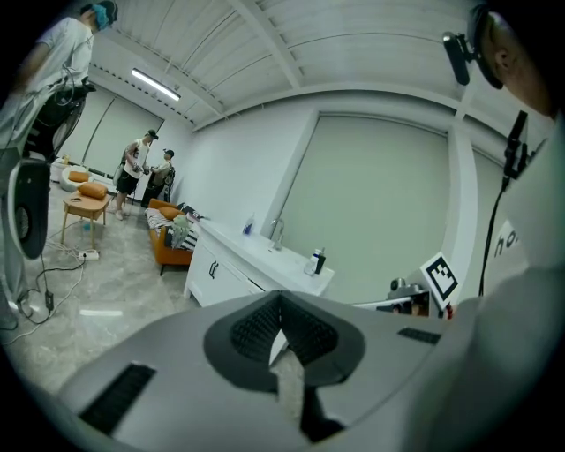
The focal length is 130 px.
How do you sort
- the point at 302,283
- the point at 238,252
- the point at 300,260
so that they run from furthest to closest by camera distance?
the point at 300,260, the point at 238,252, the point at 302,283

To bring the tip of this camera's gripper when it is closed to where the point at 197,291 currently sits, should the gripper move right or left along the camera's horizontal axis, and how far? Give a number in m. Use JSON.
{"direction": "left", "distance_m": 0.716}

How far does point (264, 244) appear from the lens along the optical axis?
118.8 centimetres

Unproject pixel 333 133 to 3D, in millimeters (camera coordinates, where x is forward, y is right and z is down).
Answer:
(1329, 603, -1084)

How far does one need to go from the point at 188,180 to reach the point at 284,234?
2.73 metres

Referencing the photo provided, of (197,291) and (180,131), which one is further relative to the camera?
(180,131)

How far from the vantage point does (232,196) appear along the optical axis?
1.65 metres

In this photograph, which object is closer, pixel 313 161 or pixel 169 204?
pixel 313 161

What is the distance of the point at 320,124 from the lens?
1.43 m

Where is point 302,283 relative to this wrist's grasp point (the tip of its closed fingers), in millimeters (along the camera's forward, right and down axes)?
(492, 90, 223)

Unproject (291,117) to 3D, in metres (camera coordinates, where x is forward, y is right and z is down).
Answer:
(1.458, 0.129, -1.409)

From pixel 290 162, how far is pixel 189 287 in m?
1.58

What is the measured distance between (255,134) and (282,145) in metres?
0.63

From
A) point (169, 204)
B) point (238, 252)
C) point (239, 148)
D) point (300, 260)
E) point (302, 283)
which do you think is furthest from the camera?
point (169, 204)

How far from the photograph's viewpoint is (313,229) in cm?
126.3

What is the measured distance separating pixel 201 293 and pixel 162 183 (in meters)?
3.01

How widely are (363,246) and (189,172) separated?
11.994 feet

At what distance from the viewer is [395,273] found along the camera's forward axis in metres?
0.86

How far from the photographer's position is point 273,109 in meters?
1.69

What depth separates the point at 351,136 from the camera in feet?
3.99

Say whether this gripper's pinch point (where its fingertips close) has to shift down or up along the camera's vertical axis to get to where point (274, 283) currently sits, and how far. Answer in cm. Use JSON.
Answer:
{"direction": "down", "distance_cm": 23.7}

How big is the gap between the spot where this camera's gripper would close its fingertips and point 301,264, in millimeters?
923

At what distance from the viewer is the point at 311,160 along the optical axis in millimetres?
1408

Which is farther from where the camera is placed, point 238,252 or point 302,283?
point 238,252

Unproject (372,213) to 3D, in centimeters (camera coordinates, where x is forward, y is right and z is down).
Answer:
(103.3, 78.6, -11.1)

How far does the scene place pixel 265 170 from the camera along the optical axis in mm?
1461

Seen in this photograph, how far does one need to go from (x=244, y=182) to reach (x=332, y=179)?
1042 mm
